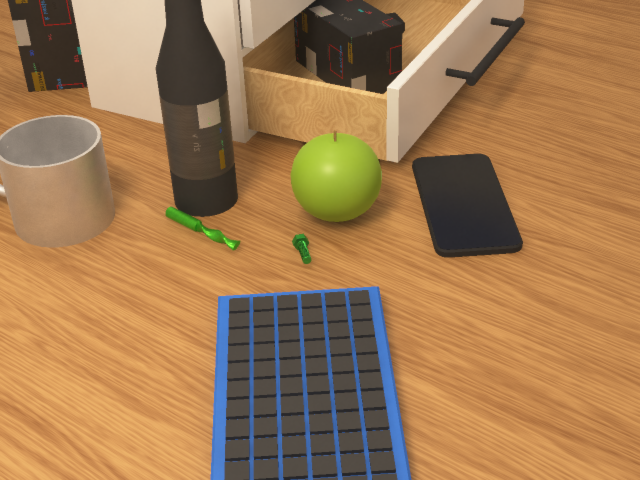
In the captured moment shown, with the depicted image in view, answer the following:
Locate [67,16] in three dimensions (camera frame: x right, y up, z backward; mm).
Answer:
(-276, 244, -1092)

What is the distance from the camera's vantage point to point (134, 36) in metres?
1.019

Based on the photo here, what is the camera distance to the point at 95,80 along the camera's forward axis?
1.079 metres

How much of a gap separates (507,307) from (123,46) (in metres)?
0.493

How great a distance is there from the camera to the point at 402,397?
0.723 meters

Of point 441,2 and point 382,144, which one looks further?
point 441,2

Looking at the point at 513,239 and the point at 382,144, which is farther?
the point at 382,144

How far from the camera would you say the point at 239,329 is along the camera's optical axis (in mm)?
765

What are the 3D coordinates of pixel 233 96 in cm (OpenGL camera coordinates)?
(-8.7, 14.4, -100.1)

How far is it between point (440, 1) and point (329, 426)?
0.753 metres

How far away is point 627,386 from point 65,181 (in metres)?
0.485

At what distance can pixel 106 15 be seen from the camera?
1021mm

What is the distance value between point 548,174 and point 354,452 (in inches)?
16.16

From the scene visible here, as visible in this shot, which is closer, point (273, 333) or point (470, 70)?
point (273, 333)

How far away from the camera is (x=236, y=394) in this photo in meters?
0.708

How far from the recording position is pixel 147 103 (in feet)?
3.483

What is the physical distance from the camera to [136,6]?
99.6 centimetres
